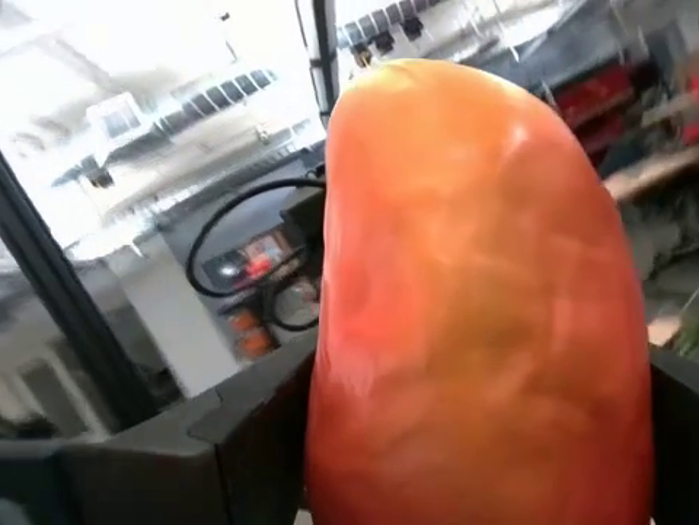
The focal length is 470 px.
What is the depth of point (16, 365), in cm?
359.0
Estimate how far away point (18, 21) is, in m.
2.871
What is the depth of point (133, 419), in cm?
54.7
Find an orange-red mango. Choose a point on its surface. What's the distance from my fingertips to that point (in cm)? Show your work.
Where the fingertips would meet: at (459, 344), depth: about 10.9 cm
Orange-red mango: at (472, 292), depth: about 6.9 cm
Ahead = object depth - fingertip depth = 6.9 - 10.9 = -4.0 cm
Right of the fingertips: about -0.2 cm
Down from the fingertips: about -1.4 cm
Distance = sqrt(ahead^2 + right^2 + down^2) = sqrt((-4.0)^2 + (-0.2)^2 + (-1.4)^2) = 4.2 cm
